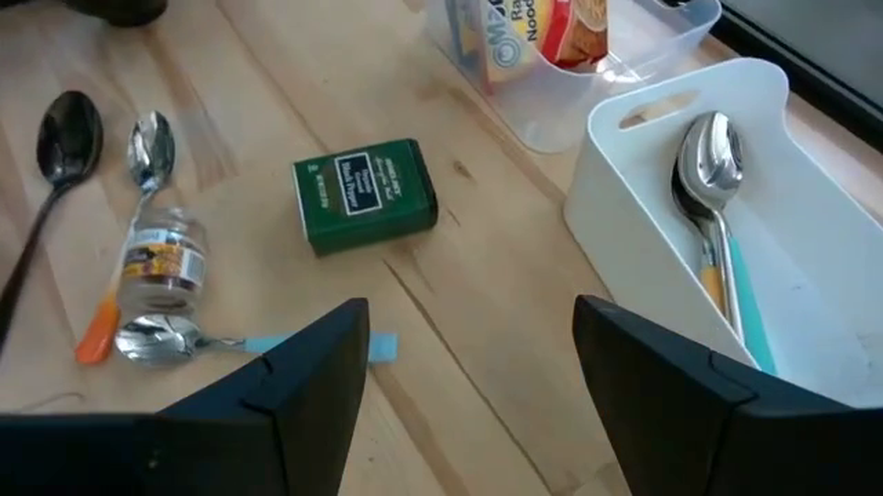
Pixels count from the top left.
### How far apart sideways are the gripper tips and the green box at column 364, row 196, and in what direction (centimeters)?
5.6 cm to the left

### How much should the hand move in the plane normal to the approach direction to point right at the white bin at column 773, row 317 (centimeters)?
19.1 cm to the right; 8.0 cm down

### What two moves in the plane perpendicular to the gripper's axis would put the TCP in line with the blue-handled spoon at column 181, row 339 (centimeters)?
15.4 cm to the left; 7.9 cm down

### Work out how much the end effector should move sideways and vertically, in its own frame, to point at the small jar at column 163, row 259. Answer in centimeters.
16.0 cm to the left; 3.5 cm down

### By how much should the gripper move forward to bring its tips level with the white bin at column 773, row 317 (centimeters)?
14.3 cm

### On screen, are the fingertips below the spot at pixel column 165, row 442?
no

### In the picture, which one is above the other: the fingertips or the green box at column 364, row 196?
the green box at column 364, row 196

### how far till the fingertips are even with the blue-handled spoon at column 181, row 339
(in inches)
4.6 in

